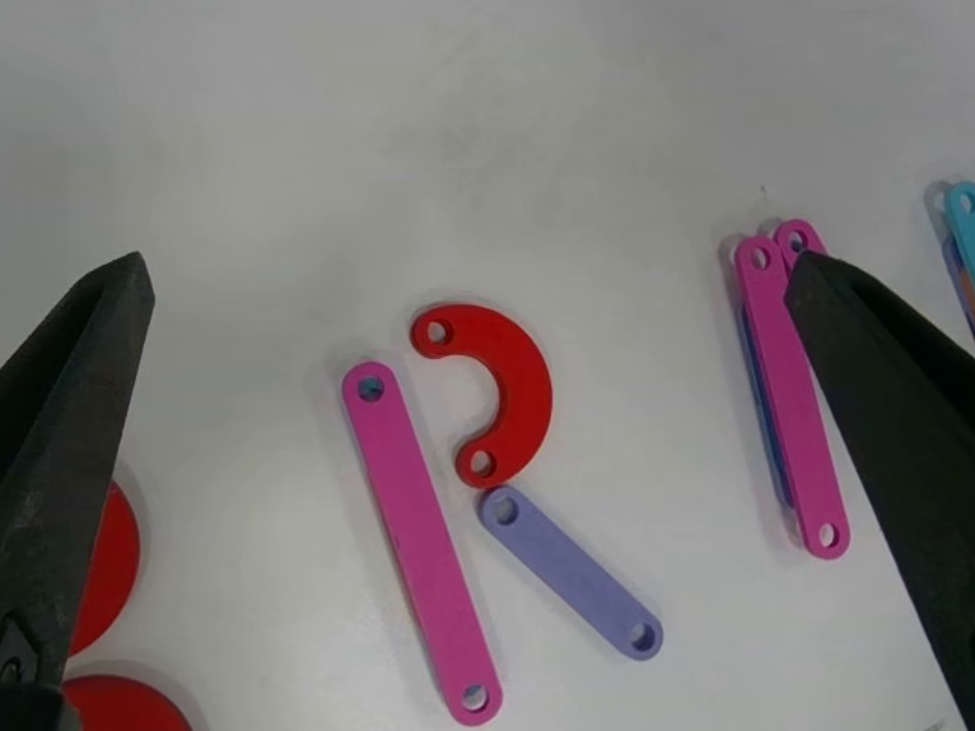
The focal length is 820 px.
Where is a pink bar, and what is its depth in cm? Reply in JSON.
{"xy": [395, 460], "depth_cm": 28.9}
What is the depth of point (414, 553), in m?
0.287
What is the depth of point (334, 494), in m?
0.292
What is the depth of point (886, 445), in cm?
9.9
